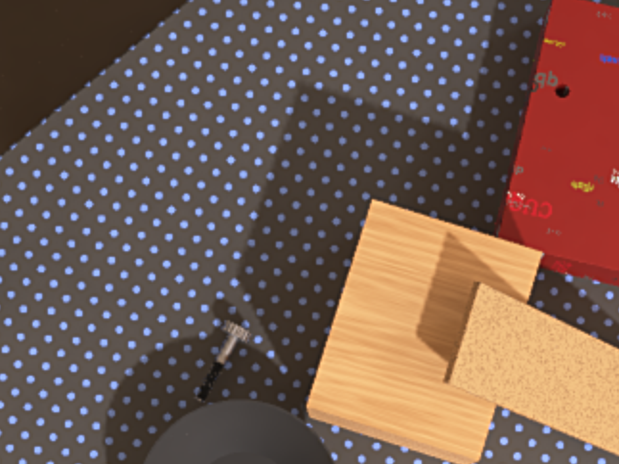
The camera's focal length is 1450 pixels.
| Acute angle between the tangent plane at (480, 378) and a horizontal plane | 38° |
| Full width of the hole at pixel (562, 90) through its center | 0.9 centimeters |
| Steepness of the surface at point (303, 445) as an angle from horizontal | 54° |
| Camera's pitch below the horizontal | 78° |
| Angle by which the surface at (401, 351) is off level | 0° |
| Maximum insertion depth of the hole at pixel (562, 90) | 1.7 centimeters |
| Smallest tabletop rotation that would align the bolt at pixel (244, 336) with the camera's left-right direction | 62° |
